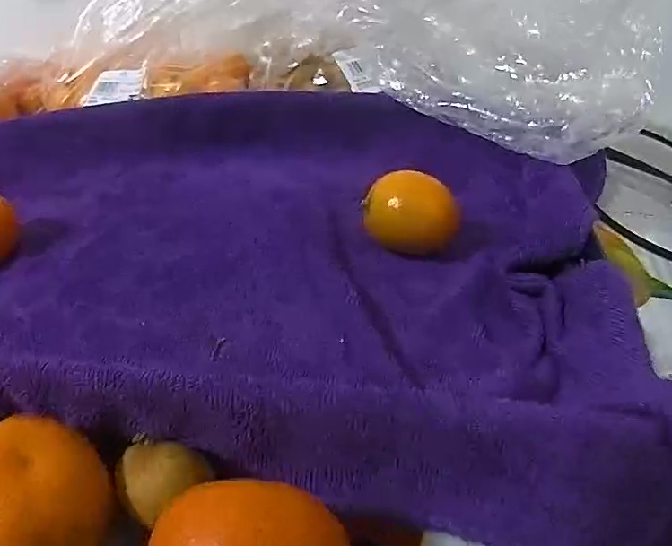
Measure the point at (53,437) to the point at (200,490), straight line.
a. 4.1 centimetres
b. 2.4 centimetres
a. 4.1 centimetres
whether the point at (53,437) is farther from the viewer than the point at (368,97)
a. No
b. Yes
a. No
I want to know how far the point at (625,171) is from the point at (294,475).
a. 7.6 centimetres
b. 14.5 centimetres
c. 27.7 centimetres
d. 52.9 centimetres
c. 27.7 centimetres
